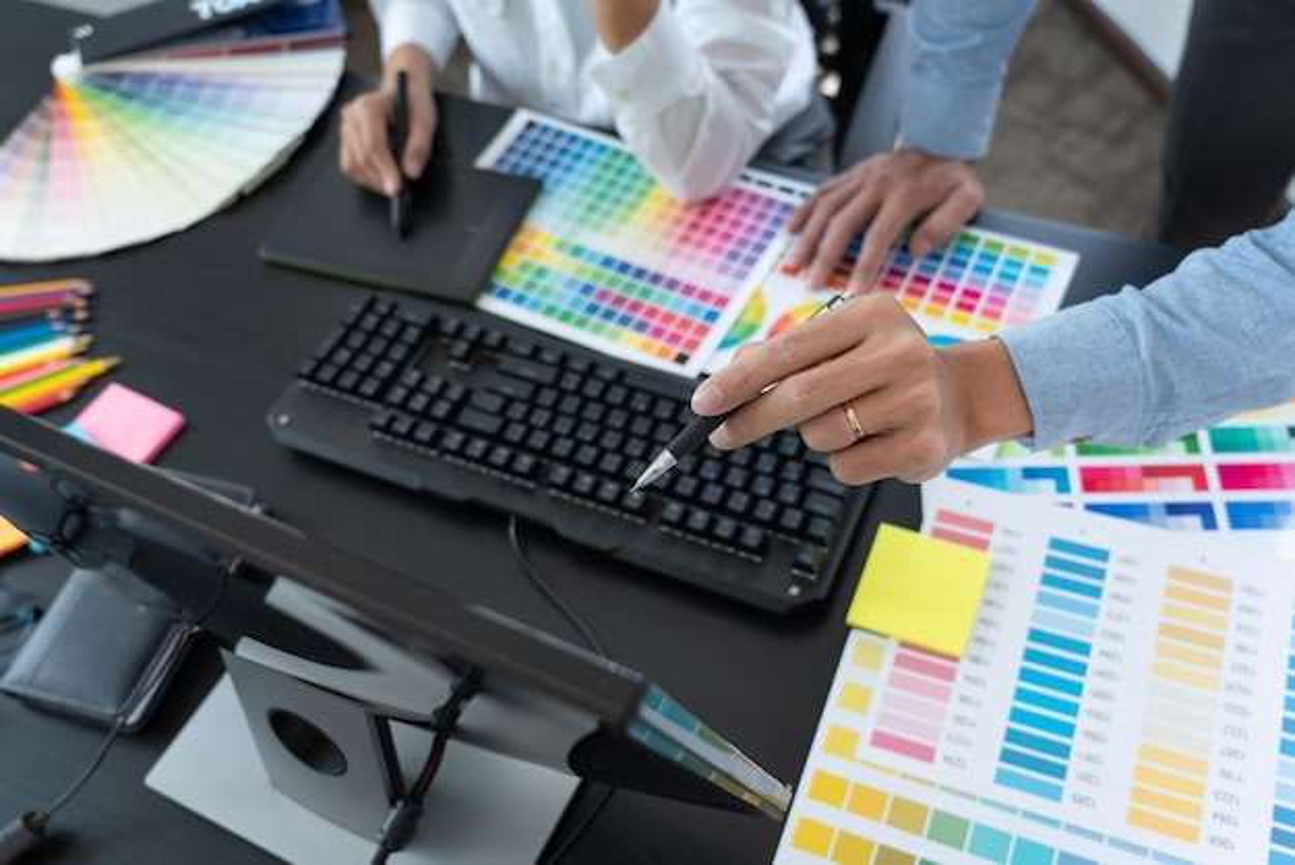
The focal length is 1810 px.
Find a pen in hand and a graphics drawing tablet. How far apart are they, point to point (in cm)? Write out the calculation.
Pen in hand: pixel (706, 425), depth ~ 97.3 cm
Graphics drawing tablet: pixel (431, 241), depth ~ 125.3 cm
Gap in the image plane ~ 22.2 cm
Depth gap = 125.3 - 97.3 = 28.0 cm
Straight-line distance = sqrt(gap in the image plane**2 + depth gap**2) = sqrt(22.2**2 + 28.0**2) = 35.7 cm
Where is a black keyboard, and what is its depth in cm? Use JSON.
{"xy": [567, 448], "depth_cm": 109.5}
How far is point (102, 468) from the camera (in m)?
0.801
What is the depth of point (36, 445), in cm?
81.5
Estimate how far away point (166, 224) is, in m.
1.294
